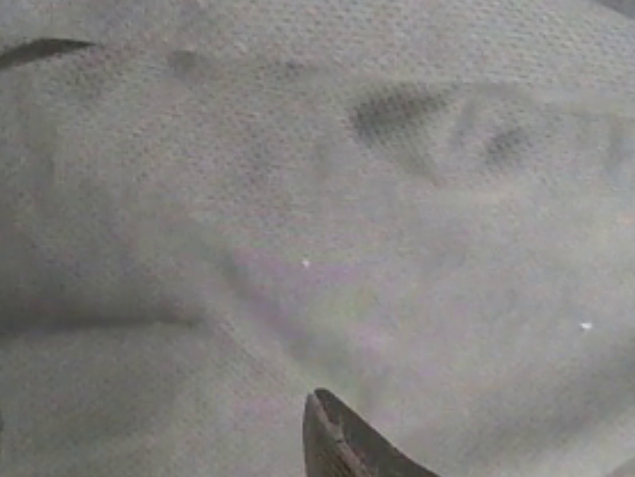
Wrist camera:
Query: Which object, the spot at pixel (345, 354) or the spot at pixel (170, 99), has more distance to the camera? Answer in JSON.
Result: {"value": "spot at pixel (345, 354)"}
Query: What's the camera's distance to the spot at pixel (351, 3) (cm)? Answer in JSON.
Result: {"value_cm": 15.8}
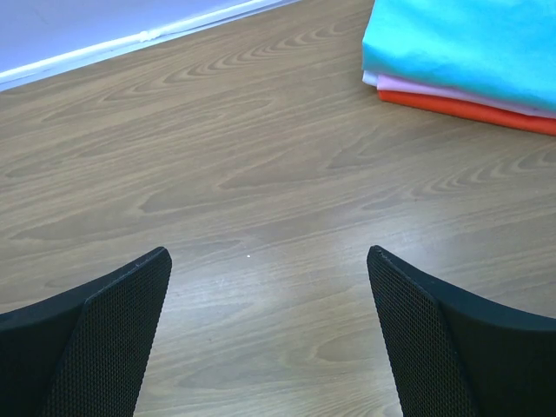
Query: What's the camera's distance to the spot at pixel (503, 218) (cm)? Answer in JSON.
Result: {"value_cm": 36.1}
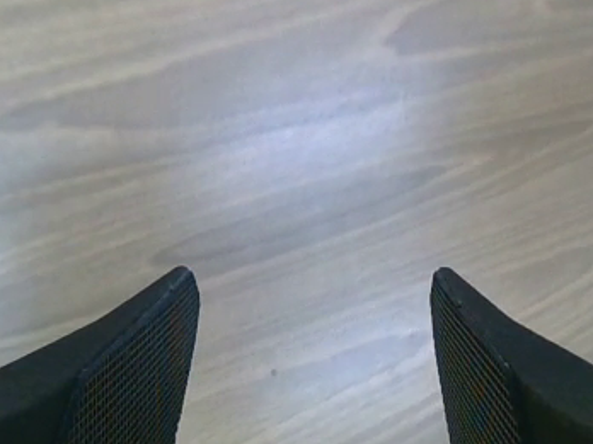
Query: What's the camera's distance to the spot at pixel (196, 58) (cm)? Answer in JSON.
Result: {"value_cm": 30.4}
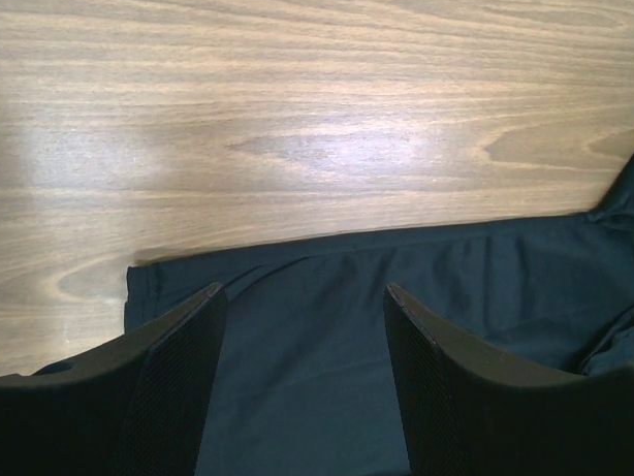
Query: What's the camera's distance to the spot at pixel (400, 284) (cm)? Answer in JSON.
Result: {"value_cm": 30.1}
